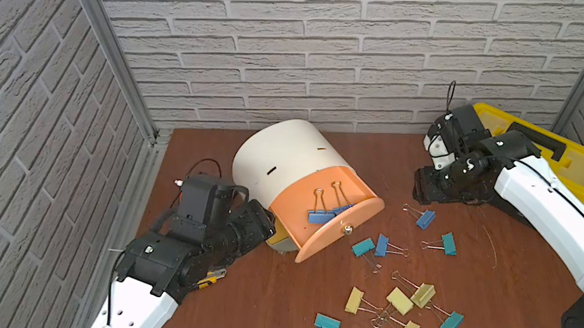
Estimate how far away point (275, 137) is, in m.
0.900
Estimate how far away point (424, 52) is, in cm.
106.8
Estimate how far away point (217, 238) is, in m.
0.583
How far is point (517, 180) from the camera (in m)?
0.556
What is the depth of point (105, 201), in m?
1.047
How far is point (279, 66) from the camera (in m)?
1.099
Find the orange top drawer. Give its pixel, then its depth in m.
(292, 210), 0.843 m
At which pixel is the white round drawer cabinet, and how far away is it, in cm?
(280, 153), 90.3 cm
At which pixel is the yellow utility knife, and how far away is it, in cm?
(212, 276), 93.5 cm
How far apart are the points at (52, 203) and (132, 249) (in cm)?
46.9
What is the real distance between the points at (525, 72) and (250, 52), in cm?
71.7
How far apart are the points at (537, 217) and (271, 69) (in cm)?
77.8
